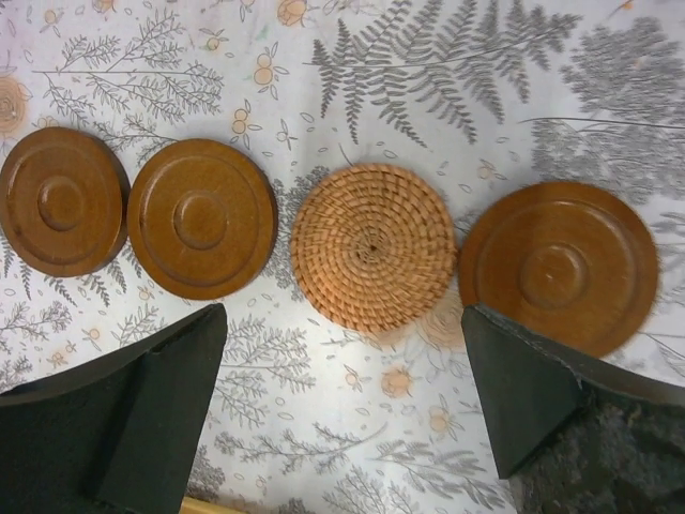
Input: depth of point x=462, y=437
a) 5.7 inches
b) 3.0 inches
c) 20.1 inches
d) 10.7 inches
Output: d
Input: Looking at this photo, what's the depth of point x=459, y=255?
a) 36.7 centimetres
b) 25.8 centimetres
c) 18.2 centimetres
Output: b
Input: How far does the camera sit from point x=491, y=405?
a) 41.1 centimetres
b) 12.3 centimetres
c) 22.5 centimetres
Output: b
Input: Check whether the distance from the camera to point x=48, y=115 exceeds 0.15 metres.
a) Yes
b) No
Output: a
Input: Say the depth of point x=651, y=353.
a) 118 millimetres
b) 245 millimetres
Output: b
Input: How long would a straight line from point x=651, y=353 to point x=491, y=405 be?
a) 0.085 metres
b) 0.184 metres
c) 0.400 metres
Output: b
